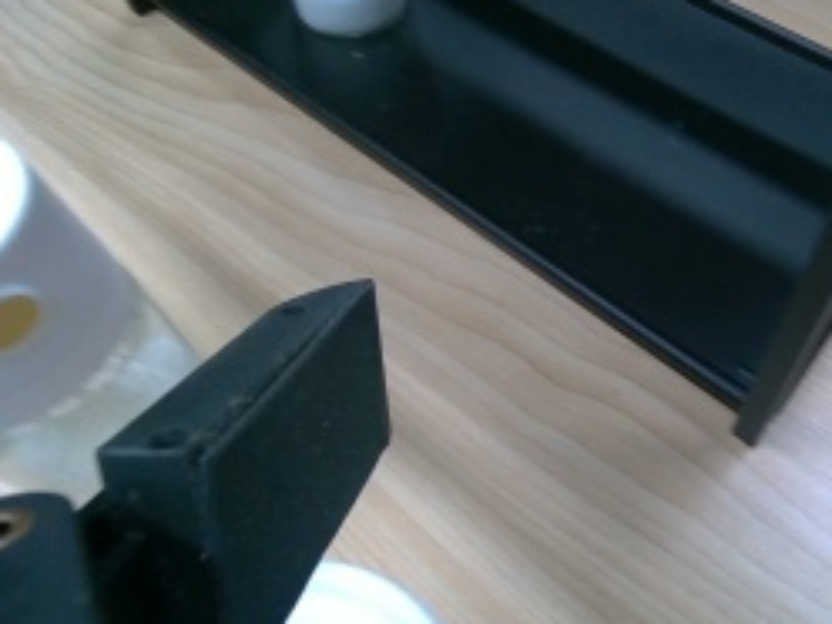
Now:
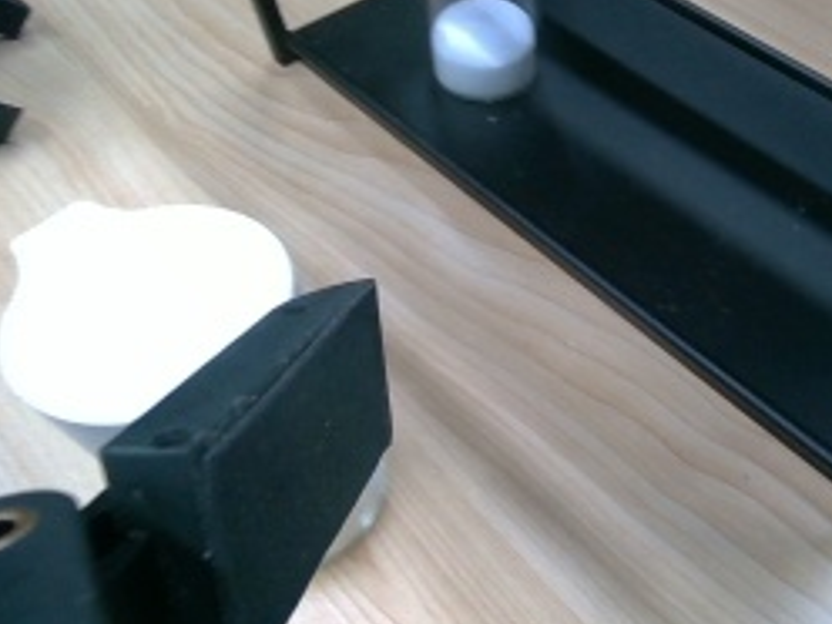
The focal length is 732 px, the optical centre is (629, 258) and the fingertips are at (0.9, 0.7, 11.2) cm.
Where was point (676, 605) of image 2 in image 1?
[539, 523]
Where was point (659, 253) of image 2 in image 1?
[527, 176]
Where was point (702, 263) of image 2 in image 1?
[572, 184]
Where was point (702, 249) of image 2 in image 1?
[573, 170]
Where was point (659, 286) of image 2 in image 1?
[526, 210]
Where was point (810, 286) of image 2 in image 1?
[684, 200]
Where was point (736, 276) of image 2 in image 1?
[607, 195]
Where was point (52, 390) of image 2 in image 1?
out of view
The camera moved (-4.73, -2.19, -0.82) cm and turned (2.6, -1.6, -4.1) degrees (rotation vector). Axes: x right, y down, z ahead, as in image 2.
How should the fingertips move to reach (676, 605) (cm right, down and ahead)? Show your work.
In image 1: (539, 523)
Lens distortion: small
Without the rotation = (539, 523) rotated by (-2.6, 1.6, 4.1) degrees = (538, 554)
Parallax in x = 538 − 676 = -138 px
Pixels from centre = 538 − 629 = -91 px
Depth = (focal length × move right − pixels from centre × move ahead) / parallax = (732 × (-4.73) − (-91) × (-0.82)) / (-138) = (-3462.36 − 74.62) / (-138) = -3536.98 / (-138) = 25.6 cm
Right of the camera = (x − centre x) × depth / focal length = (676 − 629) × 25.6 / 732 = 1.6 cm
Down from the camera = (y − centre y) × depth / focal length = (605 − 258) × 25.6 / 732 = 12.1 cm
From the fingertips = (right, down, depth) − fingertips = (1.6, 12.1, 25.6) − (0.9, 0.7, 11.2) = (0.7, 11.4, 14.4) cm
Is that point where the fingertips would close? no
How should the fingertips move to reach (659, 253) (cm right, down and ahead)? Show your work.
In image 1: (527, 176)
Lens distortion: small
Without the rotation = (527, 176) rotated by (-2.6, 1.6, 4.1) degrees = (553, 203)
Parallax in x = 553 − 659 = -106 px
Pixels from centre = 553 − 629 = -76 px
Depth = (focal length × move right − pixels from centre × move ahead) / parallax = (732 × (-4.73) − (-76) × (-0.82)) / (-106) = (-3462.36 − 62.32) / (-106) = -3524.68 / (-106) = 33.3 cm
Right of the camera = (x − centre x) × depth / focal length = (659 − 629) × 33.3 / 732 = 1.4 cm
Down from the camera = (y − centre y) × depth / focal length = (253 − 258) × 33.3 / 732 = -0.2 cm
From the fingertips = (right, down, depth) − fingertips = (1.4, -0.2, 33.3) − (0.9, 0.7, 11.2) = (0.5, -0.9, 22.1) cm
Is that point where the fingertips would close? no
